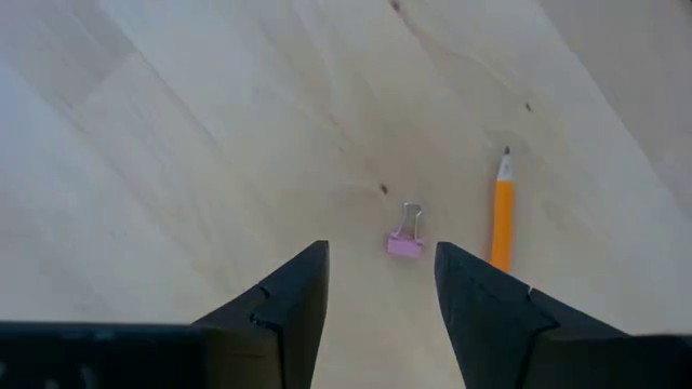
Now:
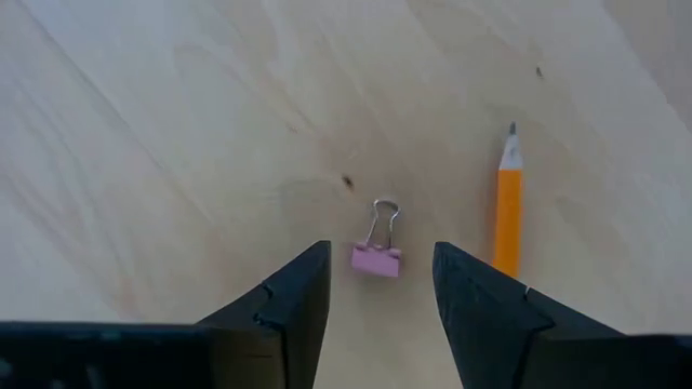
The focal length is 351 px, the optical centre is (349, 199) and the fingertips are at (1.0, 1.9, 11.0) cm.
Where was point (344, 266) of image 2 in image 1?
[382, 251]
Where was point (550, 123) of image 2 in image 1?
[536, 145]
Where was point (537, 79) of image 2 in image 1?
[527, 112]
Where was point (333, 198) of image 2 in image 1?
[372, 200]
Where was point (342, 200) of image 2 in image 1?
[378, 202]
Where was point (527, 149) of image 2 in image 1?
[518, 164]
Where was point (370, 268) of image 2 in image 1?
[401, 253]
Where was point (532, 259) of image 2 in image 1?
[522, 248]
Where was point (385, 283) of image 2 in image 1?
[413, 263]
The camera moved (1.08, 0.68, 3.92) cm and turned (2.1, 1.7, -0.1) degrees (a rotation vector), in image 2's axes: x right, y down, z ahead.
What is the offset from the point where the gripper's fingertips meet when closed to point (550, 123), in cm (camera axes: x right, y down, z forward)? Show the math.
Match in image 1: (536, 145)
Lens distortion: small
With the camera's turn undone = (536, 145) rotated by (-2.1, -1.7, 0.1) degrees = (522, 159)
Shift in y = 159 - 123 = 36 px
Pixels from centre = 159 - 199 = -40 px
Depth = (focal length * move down - pixels from centre * move ahead) / shift = (351 * 0.68 - (-40) * 3.92) / 36 = (238.68 - (-156.8)) / 36 = 395.48 / 36 = 11.0 cm
Right of the camera = (x - centre x) * depth / focal length = (550 - 349) * 11.0 / 351 = 6.3 cm
Down from the camera = (y - centre y) * depth / focal length = (123 - 199) * 11.0 / 351 = -2.4 cm
From the fingertips = (right, down, depth) - fingertips = (6.3, -2.4, 11.0) - (1.0, 1.9, 11.0) = (5.3, -4.3, 0.0) cm
Would closing now pinch that exact spot? no
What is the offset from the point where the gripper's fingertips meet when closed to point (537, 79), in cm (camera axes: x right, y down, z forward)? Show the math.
Match in image 1: (527, 112)
Lens distortion: small
With the camera's turn undone = (527, 112) rotated by (-2.1, -1.7, 0.1) degrees = (513, 127)
Shift in y = 127 - 79 = 48 px
Pixels from centre = 127 - 199 = -72 px
Depth = (focal length * move down - pixels from centre * move ahead) / shift = (351 * 0.68 - (-72) * 3.92) / 48 = (238.68 - (-282.24)) / 48 = 520.92 / 48 = 10.9 cm
Right of the camera = (x - centre x) * depth / focal length = (537 - 349) * 10.9 / 351 = 5.8 cm
Down from the camera = (y - centre y) * depth / focal length = (79 - 199) * 10.9 / 351 = -3.7 cm
From the fingertips = (right, down, depth) - fingertips = (5.8, -3.7, 10.9) - (1.0, 1.9, 11.0) = (4.8, -5.6, -0.1) cm
Would closing now pinch that exact spot? no
